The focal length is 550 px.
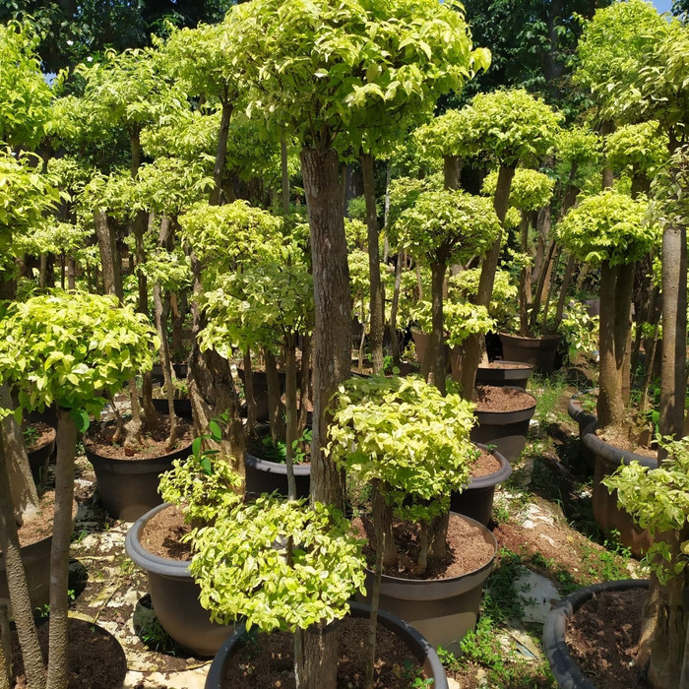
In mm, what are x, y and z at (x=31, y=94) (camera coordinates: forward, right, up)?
(3236, -1832, 1458)

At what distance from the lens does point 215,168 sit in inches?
142

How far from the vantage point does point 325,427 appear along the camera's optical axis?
2.07 meters

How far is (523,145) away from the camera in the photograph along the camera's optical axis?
3648mm

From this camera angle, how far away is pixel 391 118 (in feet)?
6.09

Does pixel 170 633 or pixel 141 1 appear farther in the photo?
pixel 141 1

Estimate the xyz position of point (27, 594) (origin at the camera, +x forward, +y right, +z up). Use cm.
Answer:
(226, -129, -102)

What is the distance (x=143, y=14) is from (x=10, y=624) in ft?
43.7

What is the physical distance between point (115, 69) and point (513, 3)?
12359mm

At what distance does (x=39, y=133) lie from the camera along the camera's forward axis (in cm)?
338

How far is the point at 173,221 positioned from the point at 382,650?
3.36 meters

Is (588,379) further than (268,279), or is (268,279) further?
(588,379)

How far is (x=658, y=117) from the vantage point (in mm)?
2451

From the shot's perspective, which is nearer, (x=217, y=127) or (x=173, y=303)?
(x=217, y=127)

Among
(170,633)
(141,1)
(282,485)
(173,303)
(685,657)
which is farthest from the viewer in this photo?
(141,1)

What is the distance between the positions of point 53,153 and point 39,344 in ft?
17.1

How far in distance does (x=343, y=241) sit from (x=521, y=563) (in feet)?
9.36

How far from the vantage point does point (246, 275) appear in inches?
92.3

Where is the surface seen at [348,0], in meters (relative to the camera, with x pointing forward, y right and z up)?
(1.53, 0.01, 0.95)

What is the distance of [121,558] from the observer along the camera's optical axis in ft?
12.4

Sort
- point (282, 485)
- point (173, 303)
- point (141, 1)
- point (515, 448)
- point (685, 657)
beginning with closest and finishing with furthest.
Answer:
point (685, 657) < point (282, 485) < point (515, 448) < point (173, 303) < point (141, 1)

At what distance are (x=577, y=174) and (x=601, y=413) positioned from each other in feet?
18.4

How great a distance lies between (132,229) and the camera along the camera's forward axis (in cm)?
811
